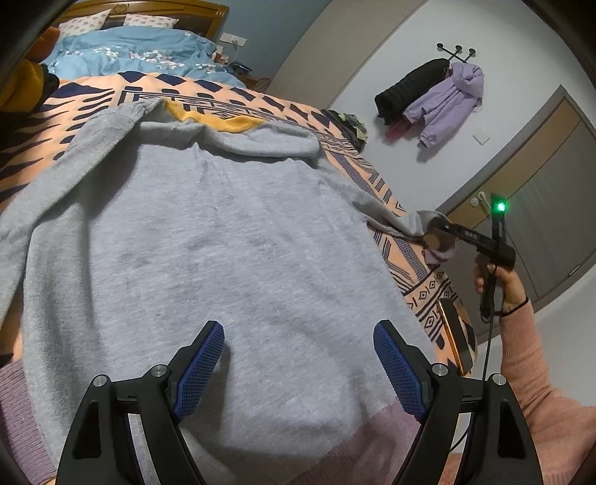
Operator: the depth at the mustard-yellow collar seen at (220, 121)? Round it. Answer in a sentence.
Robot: The camera is 0.26 metres from the mustard-yellow collar seen at (220, 121).
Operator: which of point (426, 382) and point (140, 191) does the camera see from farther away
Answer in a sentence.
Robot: That would be point (140, 191).
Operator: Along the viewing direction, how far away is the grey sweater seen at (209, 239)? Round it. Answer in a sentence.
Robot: Its depth is about 0.16 metres.
